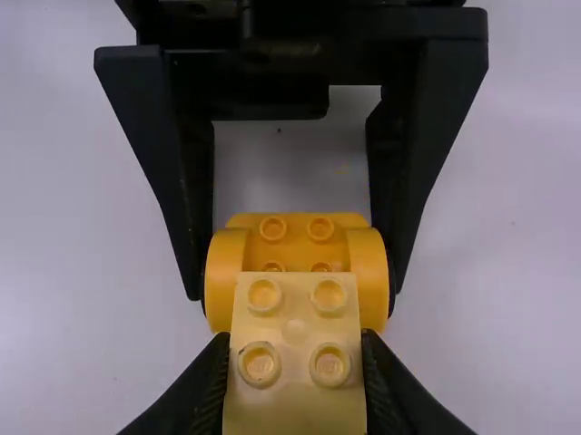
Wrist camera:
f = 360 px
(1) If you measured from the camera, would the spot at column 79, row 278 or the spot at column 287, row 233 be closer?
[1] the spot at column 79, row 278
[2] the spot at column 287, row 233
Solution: [2] the spot at column 287, row 233
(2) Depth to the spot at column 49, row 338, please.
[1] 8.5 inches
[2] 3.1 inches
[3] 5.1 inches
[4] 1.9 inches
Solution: [3] 5.1 inches
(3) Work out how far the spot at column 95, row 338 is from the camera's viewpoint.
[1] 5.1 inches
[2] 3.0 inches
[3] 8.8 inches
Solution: [1] 5.1 inches
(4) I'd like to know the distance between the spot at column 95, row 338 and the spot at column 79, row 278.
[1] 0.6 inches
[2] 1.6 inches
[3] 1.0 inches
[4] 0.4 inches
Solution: [3] 1.0 inches
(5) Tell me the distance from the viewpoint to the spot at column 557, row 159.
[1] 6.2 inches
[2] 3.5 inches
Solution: [1] 6.2 inches
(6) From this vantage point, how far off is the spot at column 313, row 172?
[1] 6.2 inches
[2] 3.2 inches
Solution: [1] 6.2 inches
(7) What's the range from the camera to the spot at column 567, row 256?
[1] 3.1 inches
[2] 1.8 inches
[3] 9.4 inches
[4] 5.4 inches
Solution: [4] 5.4 inches
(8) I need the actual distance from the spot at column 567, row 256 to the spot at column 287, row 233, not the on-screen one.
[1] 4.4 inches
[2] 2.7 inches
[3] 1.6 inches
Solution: [1] 4.4 inches
